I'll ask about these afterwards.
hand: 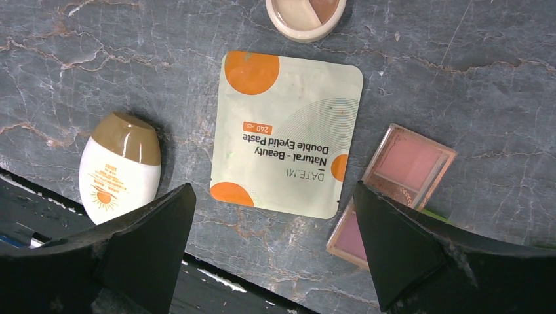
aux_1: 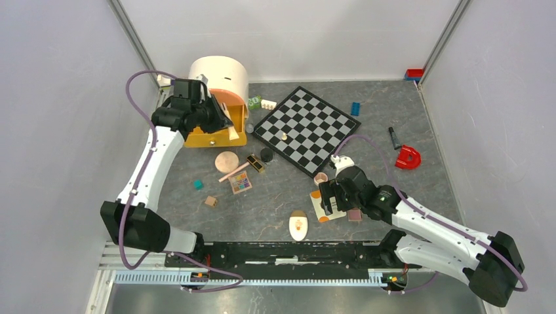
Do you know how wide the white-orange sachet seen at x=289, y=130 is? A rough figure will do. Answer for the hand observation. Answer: 0.10 m
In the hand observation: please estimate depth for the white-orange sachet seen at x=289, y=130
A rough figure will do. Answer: 0.20 m
